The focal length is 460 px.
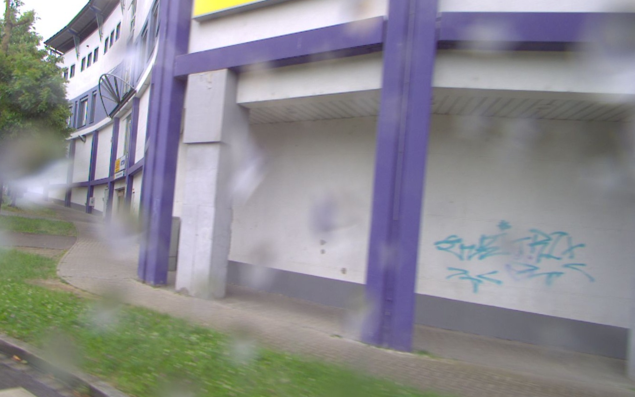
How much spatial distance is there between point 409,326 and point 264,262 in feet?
14.6

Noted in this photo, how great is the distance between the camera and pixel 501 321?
8485 millimetres

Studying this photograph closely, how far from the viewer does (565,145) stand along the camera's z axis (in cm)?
873

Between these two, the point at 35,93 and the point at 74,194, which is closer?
the point at 35,93

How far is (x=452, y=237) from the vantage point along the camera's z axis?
8701 mm

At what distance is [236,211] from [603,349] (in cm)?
752

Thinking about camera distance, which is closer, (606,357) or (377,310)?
(377,310)

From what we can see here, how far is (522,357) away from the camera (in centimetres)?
722

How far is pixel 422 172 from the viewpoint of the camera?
665 centimetres

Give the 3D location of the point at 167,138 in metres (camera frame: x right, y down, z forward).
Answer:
(-2.97, -1.13, 8.92)

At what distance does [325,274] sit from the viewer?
9.41 metres

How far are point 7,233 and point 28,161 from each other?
25.3ft

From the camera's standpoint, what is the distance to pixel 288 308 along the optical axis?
8.43 meters

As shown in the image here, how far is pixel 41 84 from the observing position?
11615mm

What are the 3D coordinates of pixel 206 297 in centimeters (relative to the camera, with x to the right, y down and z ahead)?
(-202, 172, 812)

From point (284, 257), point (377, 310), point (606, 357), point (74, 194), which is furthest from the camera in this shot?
point (74, 194)

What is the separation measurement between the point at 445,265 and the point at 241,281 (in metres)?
4.44

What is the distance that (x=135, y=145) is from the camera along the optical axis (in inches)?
1120

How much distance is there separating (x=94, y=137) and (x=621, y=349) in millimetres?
41113

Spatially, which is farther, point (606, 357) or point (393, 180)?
point (606, 357)

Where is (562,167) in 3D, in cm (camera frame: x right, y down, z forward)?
(428, -50, 869)

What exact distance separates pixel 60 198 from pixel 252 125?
4438 cm

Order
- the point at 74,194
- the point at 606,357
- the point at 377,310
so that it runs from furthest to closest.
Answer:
the point at 74,194 → the point at 606,357 → the point at 377,310
